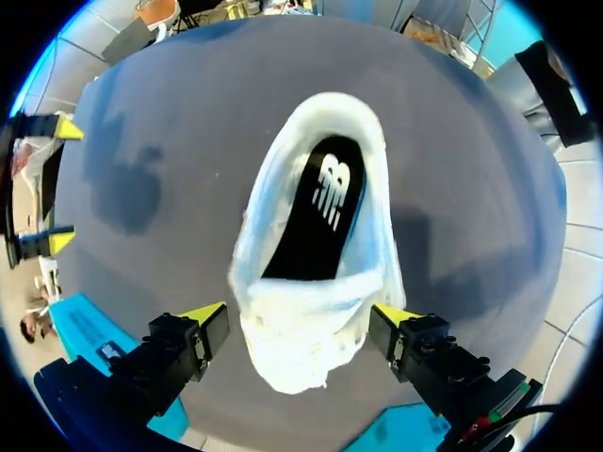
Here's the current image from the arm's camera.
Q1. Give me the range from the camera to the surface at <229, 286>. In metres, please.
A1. 0.221 m

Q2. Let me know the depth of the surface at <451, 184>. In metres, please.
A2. 0.192 m

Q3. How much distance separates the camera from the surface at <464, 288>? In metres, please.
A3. 0.201 m

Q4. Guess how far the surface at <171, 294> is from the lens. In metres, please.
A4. 0.229 m

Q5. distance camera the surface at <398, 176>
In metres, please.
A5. 0.197 m

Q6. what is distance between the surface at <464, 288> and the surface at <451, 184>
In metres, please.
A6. 0.146 m

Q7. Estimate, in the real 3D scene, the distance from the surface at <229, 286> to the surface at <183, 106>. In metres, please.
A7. 0.256 m

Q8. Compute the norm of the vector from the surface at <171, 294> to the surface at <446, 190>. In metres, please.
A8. 0.388 m

